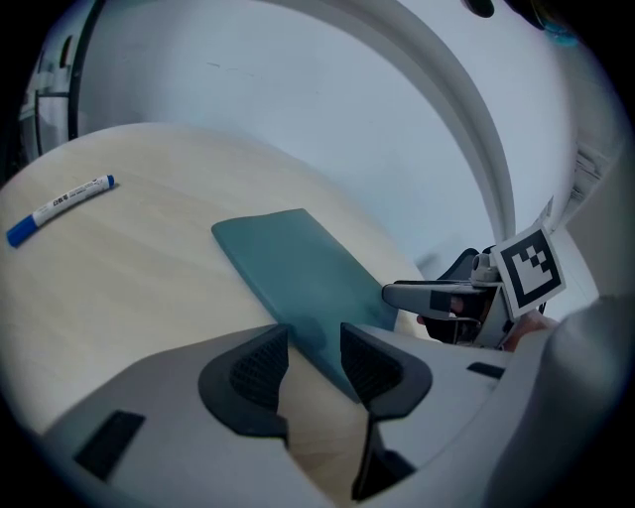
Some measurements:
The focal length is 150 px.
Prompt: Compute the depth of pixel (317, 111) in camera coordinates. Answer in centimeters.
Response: 47.4 centimeters

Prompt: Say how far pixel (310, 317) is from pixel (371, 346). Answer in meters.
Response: 0.074 meters

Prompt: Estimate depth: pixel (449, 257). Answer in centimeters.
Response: 110.3 centimeters

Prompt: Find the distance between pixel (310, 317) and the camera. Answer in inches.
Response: 5.4 inches

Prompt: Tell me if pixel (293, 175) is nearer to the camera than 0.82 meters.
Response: Yes

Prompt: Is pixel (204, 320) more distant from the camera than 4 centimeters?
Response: Yes

